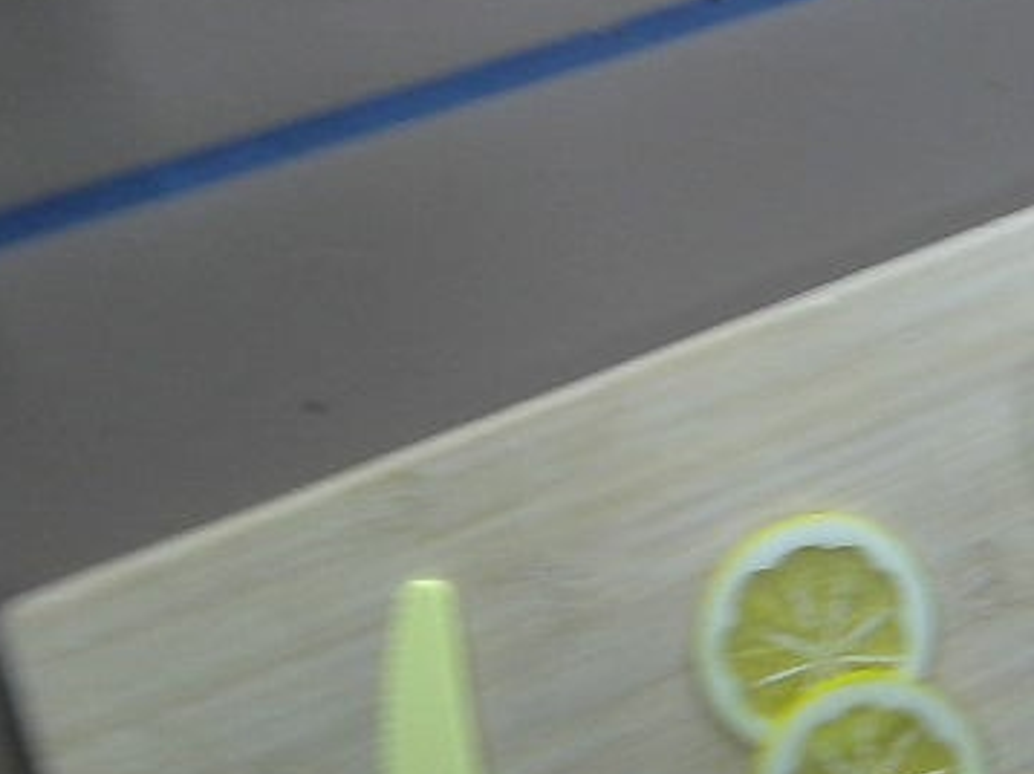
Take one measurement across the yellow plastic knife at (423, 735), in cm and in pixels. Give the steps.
Real size ≈ 2.0 cm
Opposite edges: (382, 743), (476, 727)
Size in the image = √((476 - 382)² + (743 - 727)²) = 95 px
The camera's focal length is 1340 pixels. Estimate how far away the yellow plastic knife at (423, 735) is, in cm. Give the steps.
Distance from the camera = focal length × real size / size in the image = 1340 × 2.0 / 95 = 28.2 cm
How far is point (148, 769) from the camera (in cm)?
28.1
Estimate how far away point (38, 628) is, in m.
0.280
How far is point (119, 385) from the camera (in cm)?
29.9
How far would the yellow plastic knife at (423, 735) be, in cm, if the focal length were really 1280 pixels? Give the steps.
Distance from the camera = focal length × real size / size in the image = 1280 × 2.0 / 95 = 26.9 cm
